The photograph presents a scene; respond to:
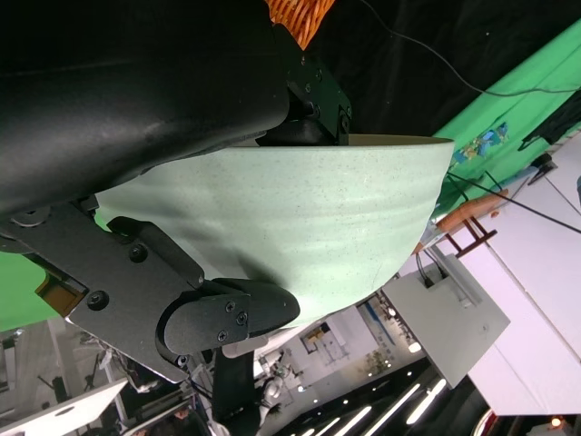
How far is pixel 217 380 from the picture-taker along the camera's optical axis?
1.813 meters

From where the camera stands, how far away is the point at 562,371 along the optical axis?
1.619 m

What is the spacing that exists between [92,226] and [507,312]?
2081mm

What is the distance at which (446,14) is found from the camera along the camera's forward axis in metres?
0.634

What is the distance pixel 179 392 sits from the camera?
2.899m

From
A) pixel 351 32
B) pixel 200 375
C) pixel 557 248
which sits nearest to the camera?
pixel 351 32

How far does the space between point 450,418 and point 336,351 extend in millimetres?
1964

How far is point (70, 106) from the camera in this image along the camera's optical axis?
0.051 m

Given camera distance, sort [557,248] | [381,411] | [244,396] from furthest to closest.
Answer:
[381,411]
[244,396]
[557,248]

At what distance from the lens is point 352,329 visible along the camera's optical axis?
19.774 ft

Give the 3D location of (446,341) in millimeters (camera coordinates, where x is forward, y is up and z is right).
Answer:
(1112, -389, 471)

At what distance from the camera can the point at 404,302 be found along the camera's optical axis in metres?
1.145

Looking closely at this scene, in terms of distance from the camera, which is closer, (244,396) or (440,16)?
(440,16)

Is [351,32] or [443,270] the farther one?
[443,270]

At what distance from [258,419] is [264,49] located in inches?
86.17

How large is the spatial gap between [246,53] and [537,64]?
2.280 ft

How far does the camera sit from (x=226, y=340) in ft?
0.304

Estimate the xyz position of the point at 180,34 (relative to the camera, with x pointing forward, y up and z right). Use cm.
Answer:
(6.1, 3.2, -2.0)

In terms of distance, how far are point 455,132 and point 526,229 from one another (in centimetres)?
122.1

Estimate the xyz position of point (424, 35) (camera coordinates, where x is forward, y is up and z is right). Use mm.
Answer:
(656, 340, 238)

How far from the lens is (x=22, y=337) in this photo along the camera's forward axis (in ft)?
8.330

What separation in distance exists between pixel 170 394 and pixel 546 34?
3266 mm

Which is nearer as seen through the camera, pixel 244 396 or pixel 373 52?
pixel 373 52
